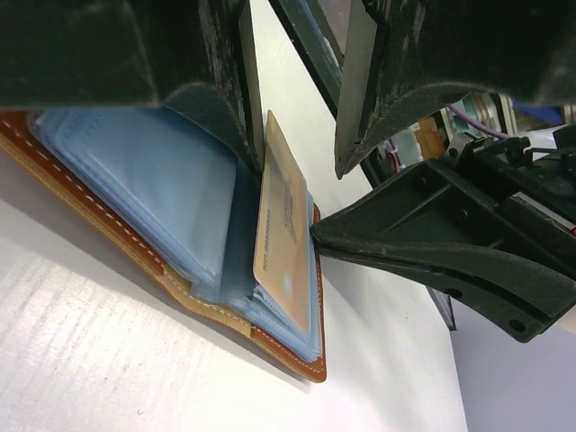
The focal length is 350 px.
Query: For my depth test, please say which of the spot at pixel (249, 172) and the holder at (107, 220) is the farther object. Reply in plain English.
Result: Looking at the spot at pixel (249, 172) and the holder at (107, 220), the one further back is the spot at pixel (249, 172).
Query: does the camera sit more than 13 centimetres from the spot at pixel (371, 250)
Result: yes
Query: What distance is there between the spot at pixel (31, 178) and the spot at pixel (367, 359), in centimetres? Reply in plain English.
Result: The estimated distance from the spot at pixel (367, 359) to the spot at pixel (31, 178) is 21.3 centimetres.
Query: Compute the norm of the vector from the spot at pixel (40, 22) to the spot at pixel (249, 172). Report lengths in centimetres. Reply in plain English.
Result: Measured point to point, the spot at pixel (40, 22) and the spot at pixel (249, 172) are 10.9 centimetres apart.
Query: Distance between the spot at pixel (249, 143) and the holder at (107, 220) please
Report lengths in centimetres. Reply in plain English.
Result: In the real scene, the spot at pixel (249, 143) and the holder at (107, 220) are separated by 4.5 centimetres, point to point.
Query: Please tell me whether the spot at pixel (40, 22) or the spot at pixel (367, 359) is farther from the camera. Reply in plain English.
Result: Measured from the camera, the farther of the spot at pixel (40, 22) and the spot at pixel (367, 359) is the spot at pixel (367, 359).
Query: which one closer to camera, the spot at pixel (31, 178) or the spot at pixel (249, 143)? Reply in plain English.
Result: In the depth comparison of the spot at pixel (31, 178) and the spot at pixel (249, 143), the closer one is the spot at pixel (31, 178).
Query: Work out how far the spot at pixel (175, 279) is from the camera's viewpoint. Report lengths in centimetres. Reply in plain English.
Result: In this image, the depth of the spot at pixel (175, 279) is roughly 10.1 centimetres.
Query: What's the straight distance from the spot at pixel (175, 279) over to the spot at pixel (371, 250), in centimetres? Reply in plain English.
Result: The spot at pixel (371, 250) lies at a distance from the spot at pixel (175, 279) of about 11.0 centimetres.
